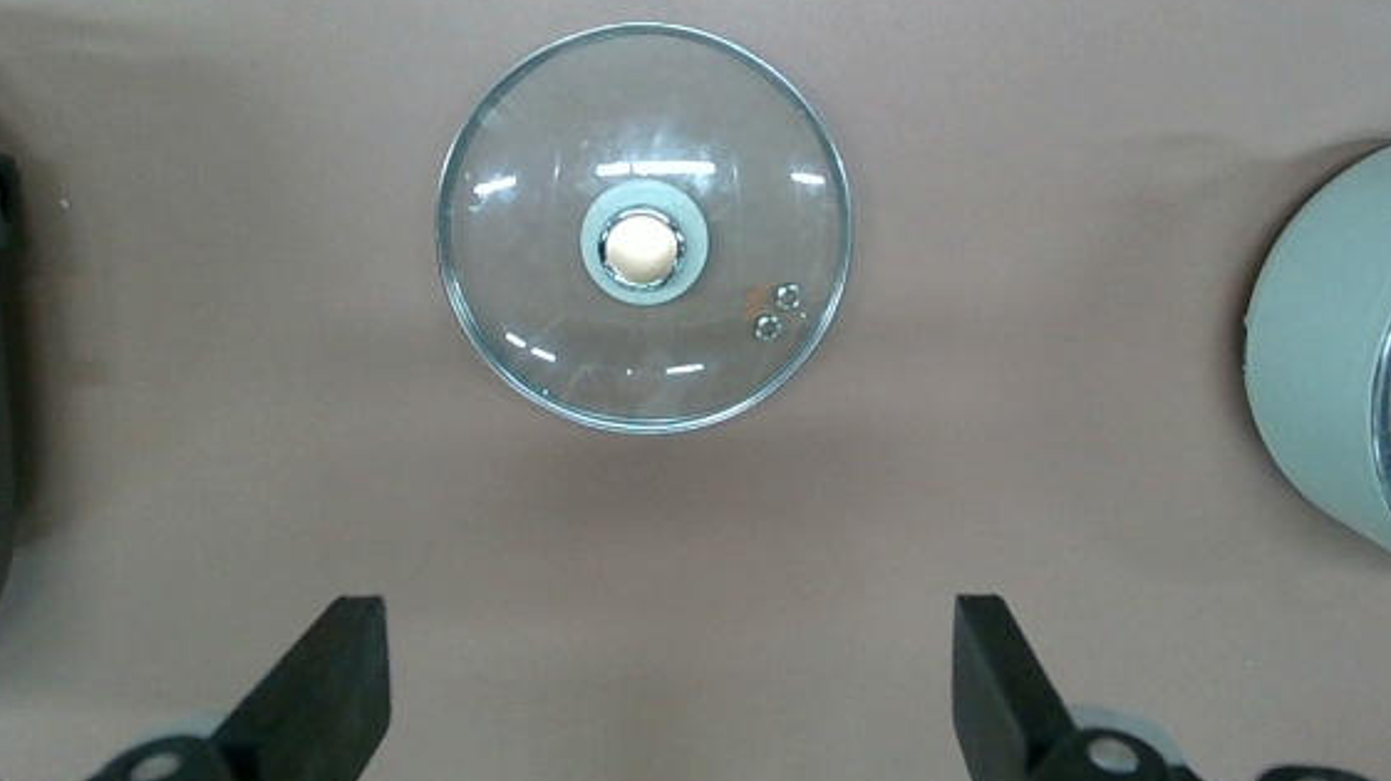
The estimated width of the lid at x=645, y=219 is 23.8 centimetres.
